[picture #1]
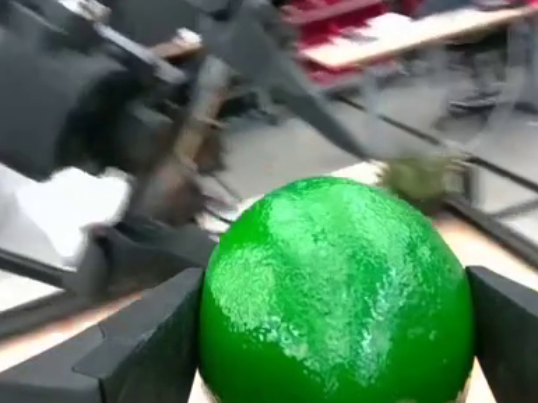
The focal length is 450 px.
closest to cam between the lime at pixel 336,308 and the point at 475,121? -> lime at pixel 336,308
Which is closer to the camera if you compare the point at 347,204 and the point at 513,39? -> point at 347,204
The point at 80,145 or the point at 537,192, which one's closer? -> point at 80,145
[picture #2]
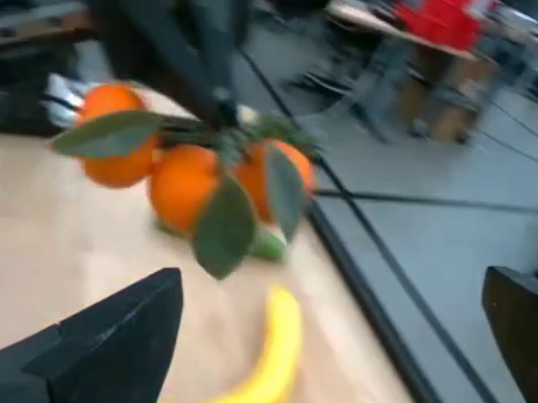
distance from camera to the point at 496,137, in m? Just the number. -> 4.27
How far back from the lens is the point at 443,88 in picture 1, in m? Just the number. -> 3.43
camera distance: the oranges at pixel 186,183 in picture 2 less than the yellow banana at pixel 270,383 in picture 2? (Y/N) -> Y
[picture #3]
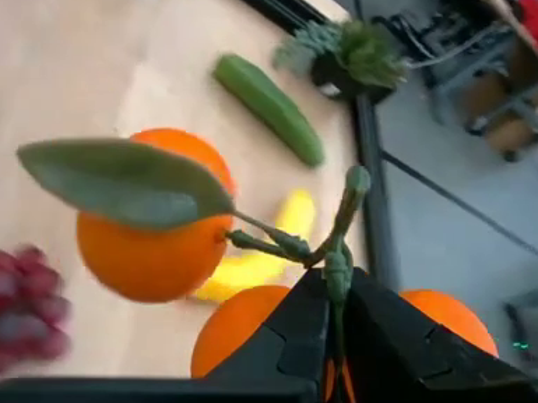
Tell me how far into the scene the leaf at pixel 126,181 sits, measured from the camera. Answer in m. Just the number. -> 0.10
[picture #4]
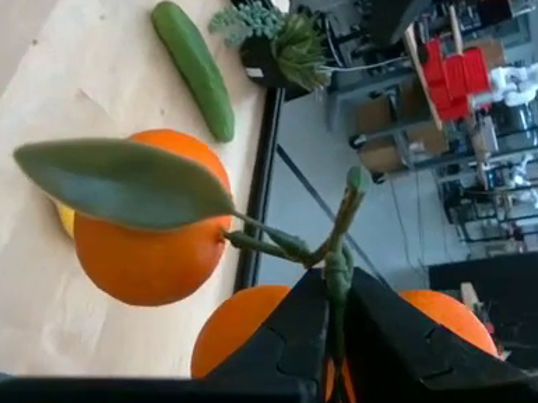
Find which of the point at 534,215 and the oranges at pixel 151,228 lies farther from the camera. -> point at 534,215
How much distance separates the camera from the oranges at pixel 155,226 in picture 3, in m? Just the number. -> 0.10
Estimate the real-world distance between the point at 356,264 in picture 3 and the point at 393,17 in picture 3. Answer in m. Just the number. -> 3.19
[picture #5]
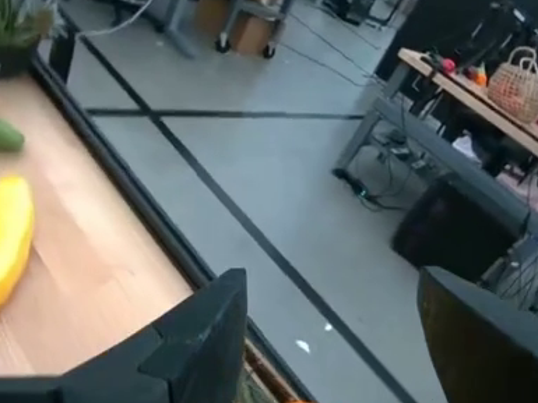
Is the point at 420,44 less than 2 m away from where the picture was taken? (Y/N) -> N
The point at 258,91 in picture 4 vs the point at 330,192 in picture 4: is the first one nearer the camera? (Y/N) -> Y
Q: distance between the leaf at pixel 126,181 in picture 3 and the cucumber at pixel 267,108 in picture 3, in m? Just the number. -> 0.41
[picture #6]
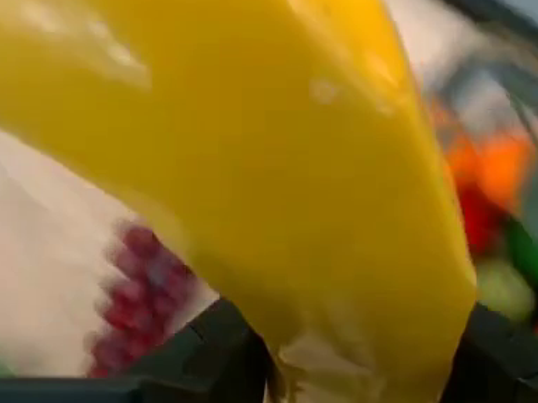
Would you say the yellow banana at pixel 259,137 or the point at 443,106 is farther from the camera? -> point at 443,106
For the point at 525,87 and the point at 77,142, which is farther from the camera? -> point at 525,87
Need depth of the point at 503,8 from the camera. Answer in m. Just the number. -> 0.36
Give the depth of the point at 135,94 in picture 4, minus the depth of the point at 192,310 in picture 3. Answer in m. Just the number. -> 0.08
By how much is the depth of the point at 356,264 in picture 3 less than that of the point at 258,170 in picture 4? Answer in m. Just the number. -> 0.10
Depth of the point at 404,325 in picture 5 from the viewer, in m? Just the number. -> 1.96
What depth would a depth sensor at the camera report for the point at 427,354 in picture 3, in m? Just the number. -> 0.06
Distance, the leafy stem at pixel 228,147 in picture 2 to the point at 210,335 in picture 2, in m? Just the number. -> 0.29
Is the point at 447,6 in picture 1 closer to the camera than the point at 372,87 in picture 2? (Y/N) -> Y
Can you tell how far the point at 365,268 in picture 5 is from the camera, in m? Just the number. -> 2.17
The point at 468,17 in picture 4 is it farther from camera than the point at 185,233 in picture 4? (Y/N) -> Y
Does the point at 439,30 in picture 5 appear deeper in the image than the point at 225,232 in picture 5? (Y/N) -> Y
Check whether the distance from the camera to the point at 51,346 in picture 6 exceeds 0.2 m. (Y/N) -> Y
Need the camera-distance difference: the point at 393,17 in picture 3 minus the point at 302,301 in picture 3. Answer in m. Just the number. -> 3.16
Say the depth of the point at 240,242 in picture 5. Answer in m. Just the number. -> 1.90
